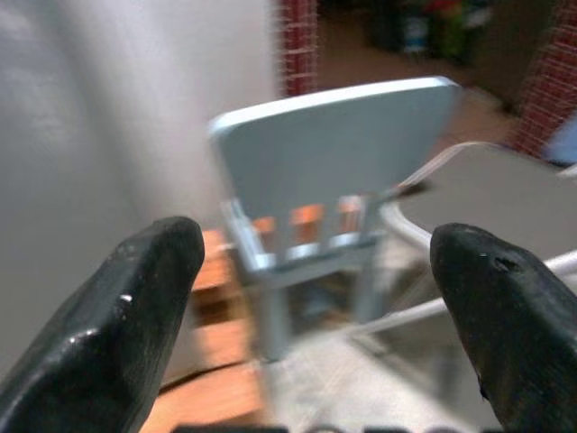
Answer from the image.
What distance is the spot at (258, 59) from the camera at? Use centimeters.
About 83.9 cm
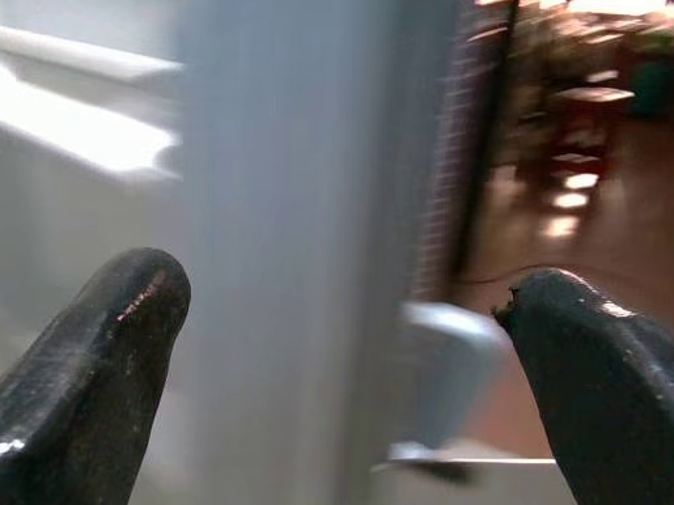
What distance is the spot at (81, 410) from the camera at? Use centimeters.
About 5.9 cm
